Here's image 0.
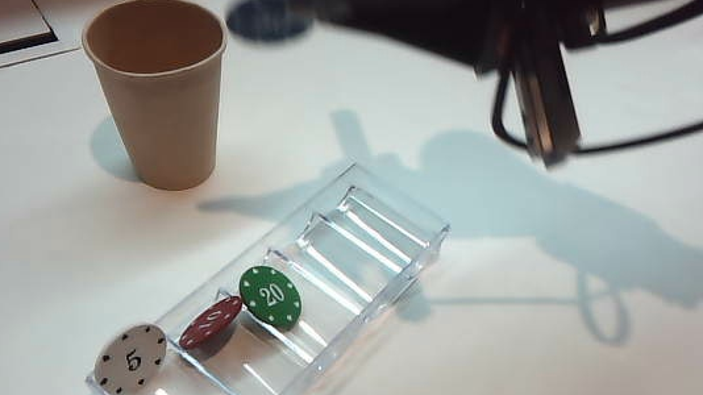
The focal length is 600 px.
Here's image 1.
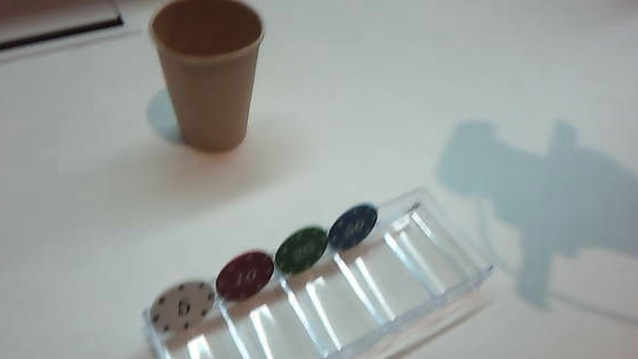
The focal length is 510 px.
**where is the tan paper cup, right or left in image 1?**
left

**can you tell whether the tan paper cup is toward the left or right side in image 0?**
left

